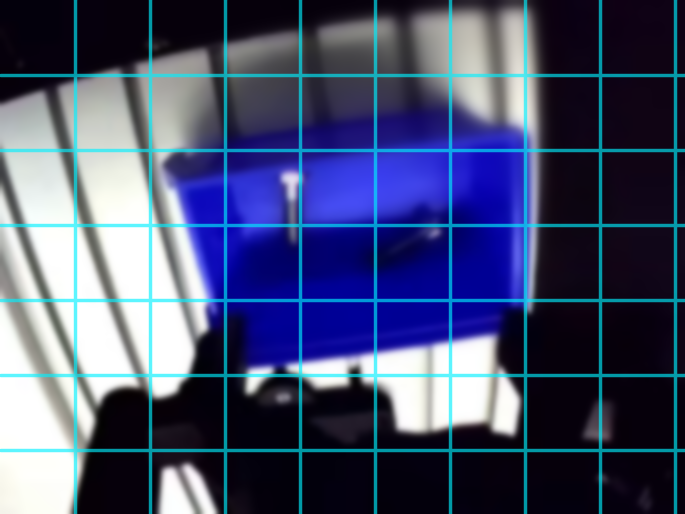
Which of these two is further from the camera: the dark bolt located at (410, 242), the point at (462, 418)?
the point at (462, 418)
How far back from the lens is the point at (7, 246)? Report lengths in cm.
29.6 centimetres
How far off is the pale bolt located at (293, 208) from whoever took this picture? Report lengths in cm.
28.7 centimetres
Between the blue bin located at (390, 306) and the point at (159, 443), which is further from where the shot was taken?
the blue bin located at (390, 306)
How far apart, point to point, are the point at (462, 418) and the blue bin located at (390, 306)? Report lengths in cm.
15.8 centimetres
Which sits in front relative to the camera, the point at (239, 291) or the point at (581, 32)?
the point at (239, 291)
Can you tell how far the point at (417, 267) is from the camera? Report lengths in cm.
29.9 centimetres
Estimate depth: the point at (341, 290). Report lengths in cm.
29.2 centimetres
